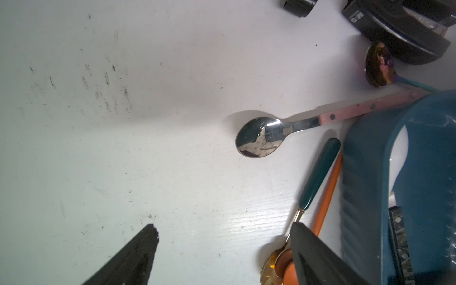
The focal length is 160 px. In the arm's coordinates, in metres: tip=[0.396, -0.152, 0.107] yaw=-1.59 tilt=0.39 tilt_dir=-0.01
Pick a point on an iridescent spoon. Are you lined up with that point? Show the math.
Iridescent spoon: at (382, 75)
Spot straight below the gripper: (226, 179)
Error right in the image ≈ 0.165 m
Error up in the image ≈ 0.109 m
Image right, in the arm's axes = (cos(yaw), sin(yaw)) = (cos(-1.59), sin(-1.59)) = (-0.019, -1.000)
Image up, in the arm's axes = (-sin(yaw), cos(yaw)) = (1.000, -0.019)
Move = error right × image right + error up × image up = 0.165 × (-0.019, -1.000) + 0.109 × (1.000, -0.019) = (0.106, -0.167) m
New position = tip + move = (0.396, -0.152) + (0.106, -0.167) = (0.502, -0.319) m
Length of the move = √(0.106² + (-0.167)²) = 0.198 m
Lined up (within 0.02 m)? 0.198 ≥ 0.02, so no
